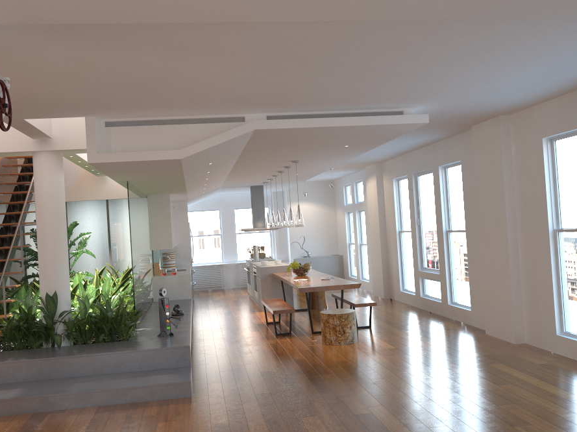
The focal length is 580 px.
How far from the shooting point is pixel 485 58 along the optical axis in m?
4.32

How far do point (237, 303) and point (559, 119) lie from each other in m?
7.83

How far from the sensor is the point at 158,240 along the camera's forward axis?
10.2 metres

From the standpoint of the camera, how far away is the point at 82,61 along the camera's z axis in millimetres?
3717

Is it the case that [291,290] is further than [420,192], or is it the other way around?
[291,290]

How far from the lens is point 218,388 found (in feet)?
18.6

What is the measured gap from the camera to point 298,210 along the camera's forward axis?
8.57 metres

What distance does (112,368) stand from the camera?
5.86 meters

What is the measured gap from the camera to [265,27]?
334 centimetres

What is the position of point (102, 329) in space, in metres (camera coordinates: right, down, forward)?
(-2.11, 1.28, 6.44)

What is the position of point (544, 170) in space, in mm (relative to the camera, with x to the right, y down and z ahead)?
(2768, -487, 6304)

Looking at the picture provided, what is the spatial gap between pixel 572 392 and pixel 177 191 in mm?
6612

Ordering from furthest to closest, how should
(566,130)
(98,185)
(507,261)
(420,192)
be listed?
(98,185) → (420,192) → (507,261) → (566,130)

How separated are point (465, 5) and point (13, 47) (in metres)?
2.56

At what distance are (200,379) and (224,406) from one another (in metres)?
1.05

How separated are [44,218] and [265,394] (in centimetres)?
320

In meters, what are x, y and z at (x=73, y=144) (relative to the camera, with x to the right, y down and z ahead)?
(-2.43, -0.81, 6.45)

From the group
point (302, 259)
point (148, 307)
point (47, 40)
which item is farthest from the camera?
point (302, 259)

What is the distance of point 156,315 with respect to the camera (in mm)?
8382

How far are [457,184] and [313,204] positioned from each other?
22.8ft

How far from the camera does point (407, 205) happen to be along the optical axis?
10620 mm

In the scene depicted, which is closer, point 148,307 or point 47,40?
point 47,40

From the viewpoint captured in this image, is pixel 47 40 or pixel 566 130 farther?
pixel 566 130
